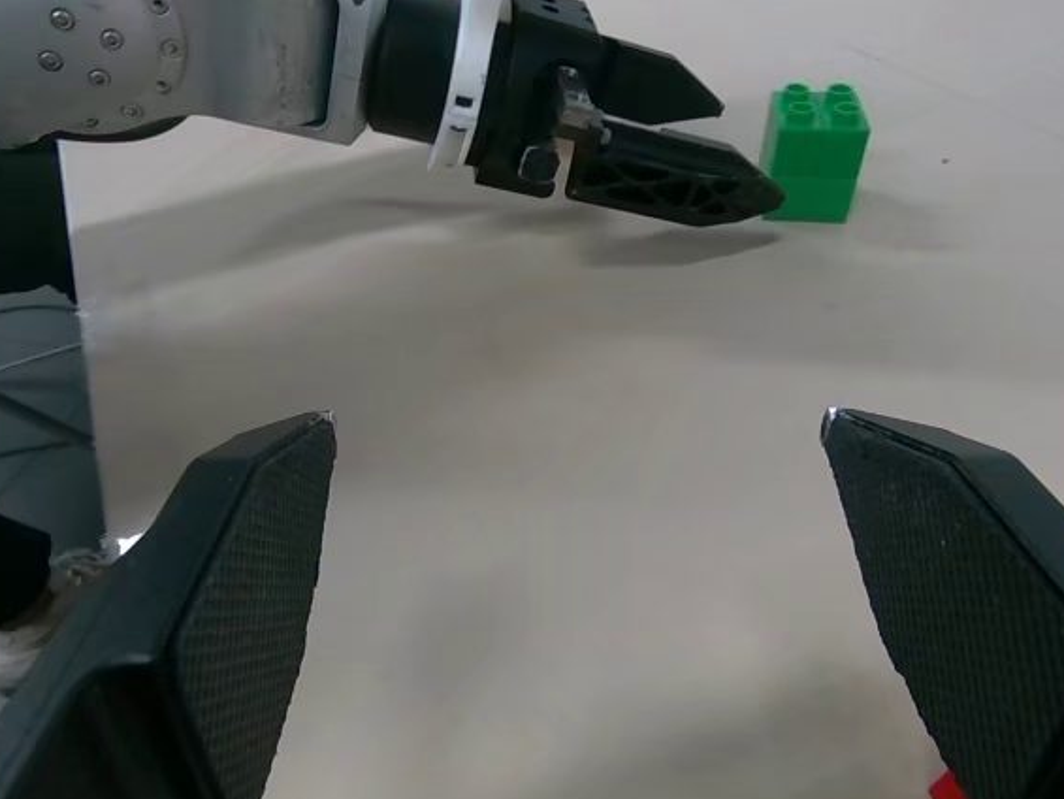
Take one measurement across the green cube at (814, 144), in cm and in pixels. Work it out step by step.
Actual size ≈ 4.7 cm
Endpoints: (810, 220), (817, 90)
Size in pixels = √((817 - 810)² + (220 - 90)²) = 130 px
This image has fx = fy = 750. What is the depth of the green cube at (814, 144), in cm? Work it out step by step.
Distance = focal length × actual size / size in pixels = 750 × 4.7 / 130 = 27.1 cm
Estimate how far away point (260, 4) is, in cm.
20.8
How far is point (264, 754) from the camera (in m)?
0.072
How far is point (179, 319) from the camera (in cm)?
25.6
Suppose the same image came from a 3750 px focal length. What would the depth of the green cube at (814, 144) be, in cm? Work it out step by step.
Distance = focal length × actual size / size in pixels = 3750 × 4.7 / 130 = 135.6 cm
